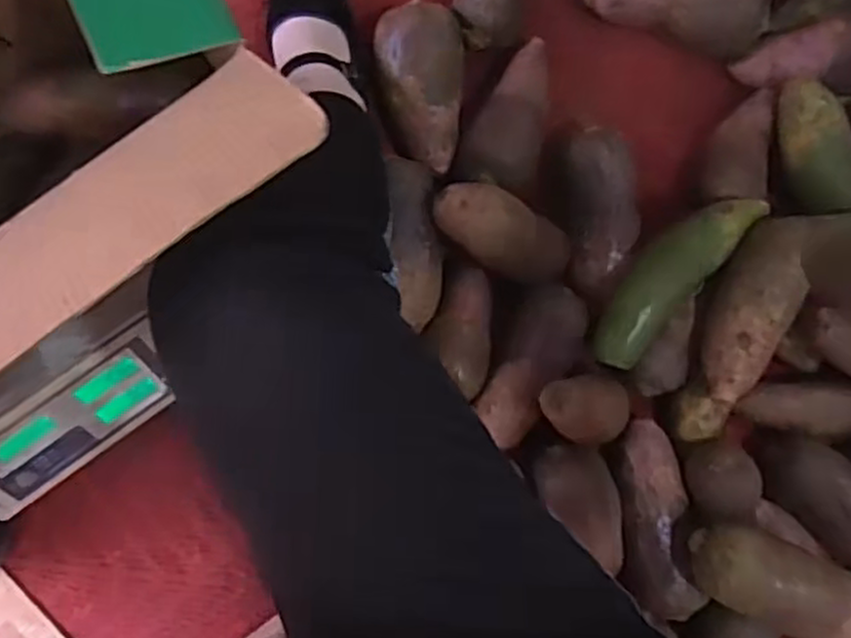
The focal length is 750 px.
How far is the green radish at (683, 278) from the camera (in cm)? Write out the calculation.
Opposite edges: (737, 200), (597, 361)
Physical size ≈ 19.0 cm
Size in pixels = √((737 - 597)² + (361 - 200)²) = 213 px
Depth = focal length · physical size / size in pixels = 750 · 19.0 / 213 = 66.9 cm
